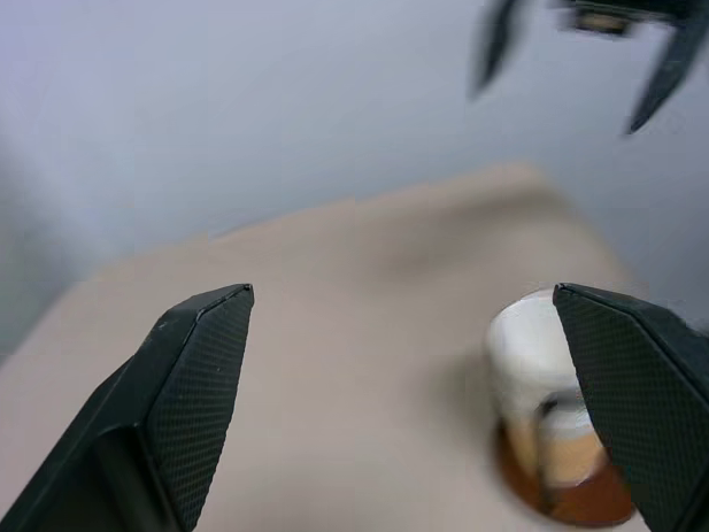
Of point (x=162, y=365) and point (x=505, y=496), the one sitting further away is point (x=505, y=496).
Of point (x=176, y=471) and point (x=536, y=450), the one farther from the camera is point (x=536, y=450).
The camera sees point (x=228, y=345) at a depth of 88 millimeters.
Point (x=151, y=368) lies at roughly 65 millimeters from the camera.
From point (x=162, y=365) to point (x=176, y=471) it is 15 millimeters.
